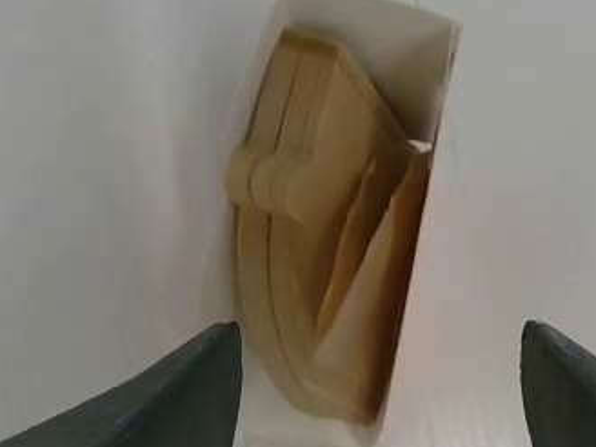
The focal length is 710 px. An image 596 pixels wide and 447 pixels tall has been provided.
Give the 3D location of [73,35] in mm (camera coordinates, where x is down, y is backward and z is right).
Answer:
(-86, -344, -102)

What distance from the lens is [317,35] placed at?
0.737 feet

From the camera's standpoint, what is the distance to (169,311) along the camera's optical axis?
309mm

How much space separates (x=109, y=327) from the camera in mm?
307

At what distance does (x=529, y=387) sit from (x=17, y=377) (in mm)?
231

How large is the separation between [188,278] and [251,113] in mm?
113

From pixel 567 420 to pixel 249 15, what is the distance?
0.281 m

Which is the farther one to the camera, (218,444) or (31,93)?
(31,93)

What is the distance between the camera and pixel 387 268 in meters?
0.237

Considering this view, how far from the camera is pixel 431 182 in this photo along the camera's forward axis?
0.325 m

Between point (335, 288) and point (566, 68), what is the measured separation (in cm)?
18.9

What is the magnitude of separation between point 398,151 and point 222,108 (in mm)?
111

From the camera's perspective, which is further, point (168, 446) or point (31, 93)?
point (31, 93)

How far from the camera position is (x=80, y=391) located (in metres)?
0.300

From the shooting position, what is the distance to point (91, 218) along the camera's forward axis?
1.049 feet

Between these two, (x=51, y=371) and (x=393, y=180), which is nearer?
(x=393, y=180)

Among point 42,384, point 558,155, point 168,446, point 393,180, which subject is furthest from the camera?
point 558,155

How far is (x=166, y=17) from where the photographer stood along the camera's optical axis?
1.138ft

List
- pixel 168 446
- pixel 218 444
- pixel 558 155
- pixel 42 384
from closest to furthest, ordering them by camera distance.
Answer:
pixel 168 446, pixel 218 444, pixel 42 384, pixel 558 155

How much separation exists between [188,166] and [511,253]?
0.494 ft

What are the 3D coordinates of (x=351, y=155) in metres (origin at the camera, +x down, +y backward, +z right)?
(-0.022, -0.236, 0.018)

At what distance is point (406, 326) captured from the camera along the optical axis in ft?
1.007

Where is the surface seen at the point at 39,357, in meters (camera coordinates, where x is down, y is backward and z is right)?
(0.055, -0.303, -0.106)
